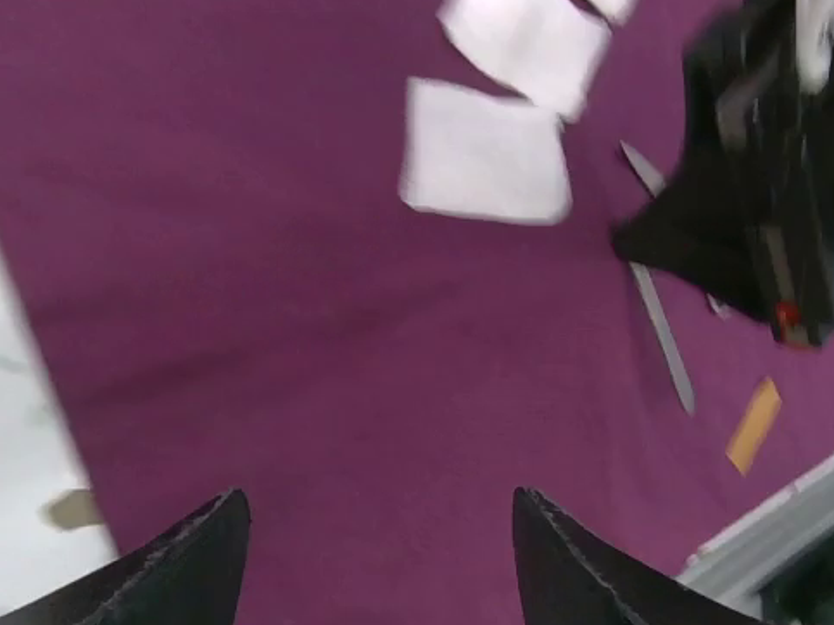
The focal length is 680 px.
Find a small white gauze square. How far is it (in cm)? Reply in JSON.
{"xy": [482, 157], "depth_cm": 27.4}
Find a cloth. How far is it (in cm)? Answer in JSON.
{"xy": [252, 321], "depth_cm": 23.5}
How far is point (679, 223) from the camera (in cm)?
23.8
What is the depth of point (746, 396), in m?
0.40
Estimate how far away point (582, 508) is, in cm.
33.8
